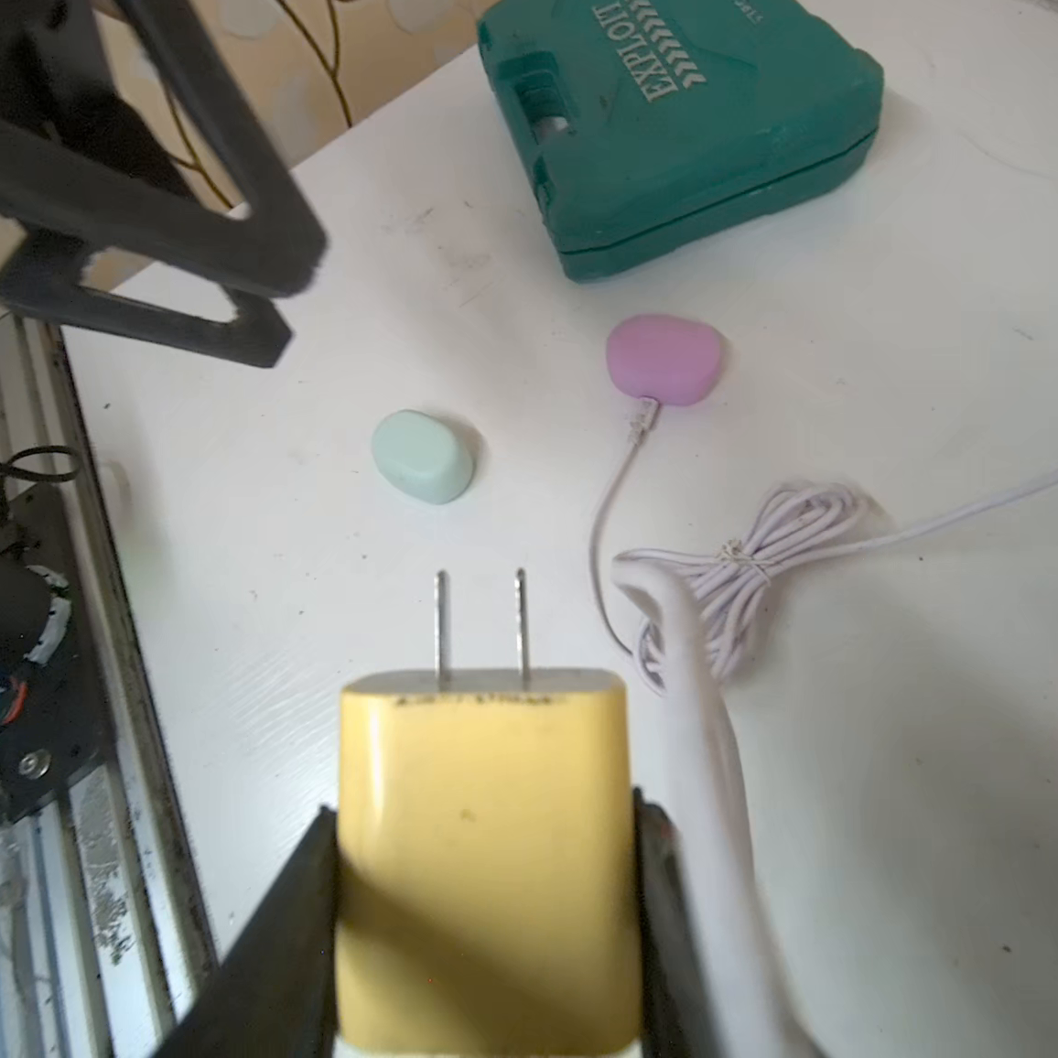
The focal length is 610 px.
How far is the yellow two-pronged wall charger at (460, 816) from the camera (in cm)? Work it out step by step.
Physical size ≈ 4.2 cm
Endpoints: (338, 816), (633, 816)
Size in the image = 633 - 338 = 295 px
Depth = focal length × physical size / size in the image = 610 × 4.2 / 295 = 8.7 cm
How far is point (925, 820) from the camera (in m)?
0.23
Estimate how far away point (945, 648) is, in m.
0.25
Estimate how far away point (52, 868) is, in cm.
30.6
